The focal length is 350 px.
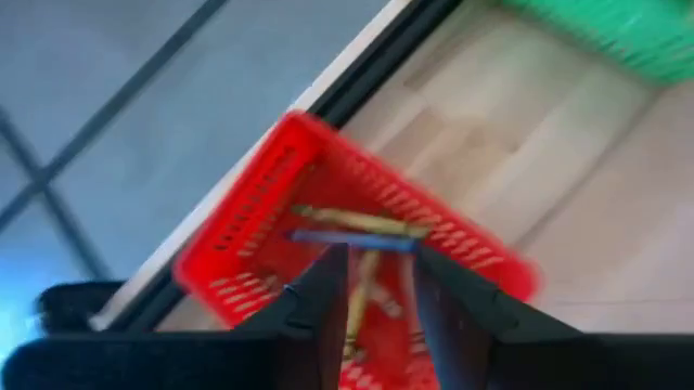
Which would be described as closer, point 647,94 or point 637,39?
point 637,39

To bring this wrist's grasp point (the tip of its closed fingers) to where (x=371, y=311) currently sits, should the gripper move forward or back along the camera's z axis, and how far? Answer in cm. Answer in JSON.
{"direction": "forward", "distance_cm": 10.7}

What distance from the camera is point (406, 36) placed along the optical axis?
233mm

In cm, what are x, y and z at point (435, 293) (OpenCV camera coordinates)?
(2.1, 2.3, 8.5)

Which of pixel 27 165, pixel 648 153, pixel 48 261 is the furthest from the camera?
pixel 27 165

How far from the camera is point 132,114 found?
133.3 centimetres

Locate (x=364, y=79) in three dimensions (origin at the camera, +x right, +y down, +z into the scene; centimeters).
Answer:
(1.0, -8.1, 23.8)

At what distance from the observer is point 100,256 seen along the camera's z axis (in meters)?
1.268

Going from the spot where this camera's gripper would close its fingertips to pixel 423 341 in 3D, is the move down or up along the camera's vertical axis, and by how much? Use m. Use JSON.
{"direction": "down", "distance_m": 0.066}

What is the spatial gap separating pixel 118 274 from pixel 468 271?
1.455 meters

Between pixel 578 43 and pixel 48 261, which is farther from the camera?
pixel 48 261

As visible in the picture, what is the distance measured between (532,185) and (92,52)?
6.007ft

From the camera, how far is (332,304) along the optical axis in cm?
6.9

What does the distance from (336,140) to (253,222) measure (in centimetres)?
8.1

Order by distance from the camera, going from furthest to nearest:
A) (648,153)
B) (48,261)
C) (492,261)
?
(48,261)
(648,153)
(492,261)

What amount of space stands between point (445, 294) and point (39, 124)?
1.945 m

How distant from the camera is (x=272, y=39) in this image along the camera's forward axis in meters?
1.238

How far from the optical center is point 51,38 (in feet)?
5.010

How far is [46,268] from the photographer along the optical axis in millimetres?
1319

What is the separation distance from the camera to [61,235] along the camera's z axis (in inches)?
52.21

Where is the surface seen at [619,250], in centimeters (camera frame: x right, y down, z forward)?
(15.3, 3.0, 19.8)

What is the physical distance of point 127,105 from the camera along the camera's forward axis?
1345 millimetres

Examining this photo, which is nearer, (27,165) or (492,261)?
(492,261)

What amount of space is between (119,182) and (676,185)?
151.9cm

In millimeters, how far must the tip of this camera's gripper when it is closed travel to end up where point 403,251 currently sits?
100

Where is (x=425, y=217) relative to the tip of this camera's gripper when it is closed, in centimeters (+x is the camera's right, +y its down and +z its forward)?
(3.1, -0.9, 8.3)

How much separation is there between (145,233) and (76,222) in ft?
1.066
